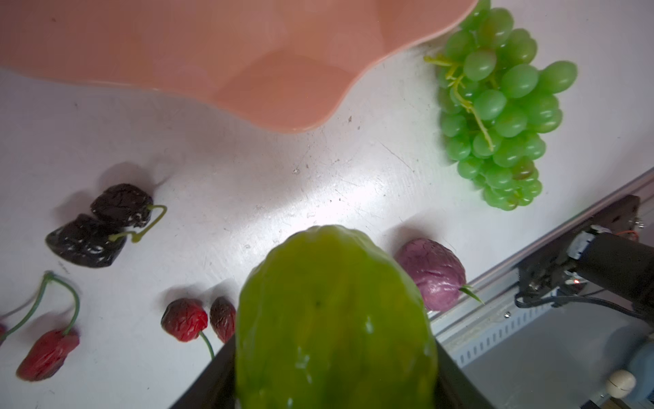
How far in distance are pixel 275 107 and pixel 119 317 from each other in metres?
0.190

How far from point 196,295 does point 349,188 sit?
0.483ft

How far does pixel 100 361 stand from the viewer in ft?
0.576

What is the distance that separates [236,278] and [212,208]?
59mm

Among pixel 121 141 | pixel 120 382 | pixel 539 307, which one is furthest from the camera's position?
pixel 539 307

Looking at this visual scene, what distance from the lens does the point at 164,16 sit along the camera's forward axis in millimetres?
109

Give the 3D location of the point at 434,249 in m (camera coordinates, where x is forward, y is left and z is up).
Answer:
(0.201, -0.093, -0.040)

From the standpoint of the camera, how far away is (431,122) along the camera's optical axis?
7.70 inches

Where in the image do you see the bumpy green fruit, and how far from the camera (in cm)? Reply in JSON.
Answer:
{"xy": [332, 318], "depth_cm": 6.0}

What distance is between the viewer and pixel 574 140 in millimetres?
253

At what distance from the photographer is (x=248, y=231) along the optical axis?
0.585 feet

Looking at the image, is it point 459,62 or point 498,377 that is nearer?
point 459,62

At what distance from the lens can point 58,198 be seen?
5.44 inches

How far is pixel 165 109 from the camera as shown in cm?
14.0

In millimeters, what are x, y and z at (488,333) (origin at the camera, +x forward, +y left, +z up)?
(316, -221, -171)

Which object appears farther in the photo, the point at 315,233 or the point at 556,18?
the point at 556,18

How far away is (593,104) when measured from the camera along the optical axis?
0.245 metres

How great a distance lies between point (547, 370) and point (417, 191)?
46.4 centimetres
